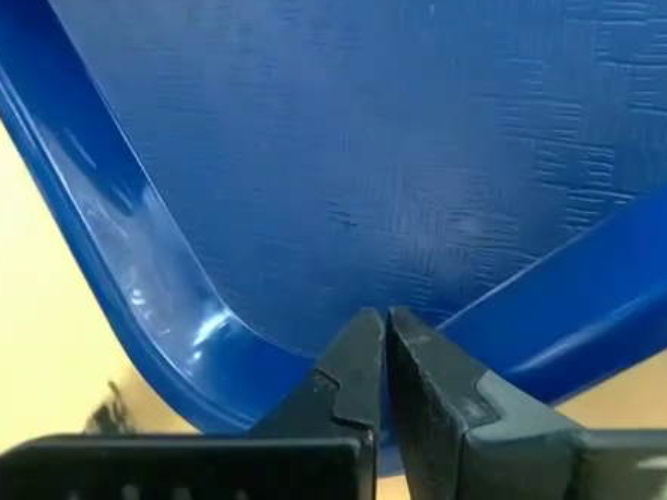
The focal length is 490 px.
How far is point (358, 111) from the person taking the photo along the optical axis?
0.122 m

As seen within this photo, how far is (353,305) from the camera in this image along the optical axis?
0.131m

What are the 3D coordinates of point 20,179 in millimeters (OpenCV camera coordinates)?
(-112, -25, 178)

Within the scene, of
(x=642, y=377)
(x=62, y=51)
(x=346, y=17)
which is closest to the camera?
(x=642, y=377)

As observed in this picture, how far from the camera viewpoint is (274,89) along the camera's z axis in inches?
5.15

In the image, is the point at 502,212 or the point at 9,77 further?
the point at 9,77

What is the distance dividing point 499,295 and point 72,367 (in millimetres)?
146

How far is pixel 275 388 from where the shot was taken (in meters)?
0.132

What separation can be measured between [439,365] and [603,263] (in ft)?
0.157

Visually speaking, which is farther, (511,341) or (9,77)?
(9,77)

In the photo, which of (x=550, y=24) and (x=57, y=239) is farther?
(x=57, y=239)

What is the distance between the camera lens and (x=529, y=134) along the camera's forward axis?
107mm

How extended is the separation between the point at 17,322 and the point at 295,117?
0.445 feet

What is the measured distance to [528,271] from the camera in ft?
0.366

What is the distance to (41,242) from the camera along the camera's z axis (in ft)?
0.573

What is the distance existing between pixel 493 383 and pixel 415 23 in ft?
0.280

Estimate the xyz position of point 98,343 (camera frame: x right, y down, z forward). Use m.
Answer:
(-0.079, 0.031, 0.166)

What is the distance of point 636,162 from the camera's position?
100 mm

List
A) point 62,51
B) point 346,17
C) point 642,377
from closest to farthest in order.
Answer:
point 642,377, point 346,17, point 62,51

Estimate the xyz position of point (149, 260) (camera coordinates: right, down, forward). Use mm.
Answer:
(-54, 3, 144)

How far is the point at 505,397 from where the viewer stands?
66mm

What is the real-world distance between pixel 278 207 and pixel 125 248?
47 millimetres

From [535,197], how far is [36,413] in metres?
0.187
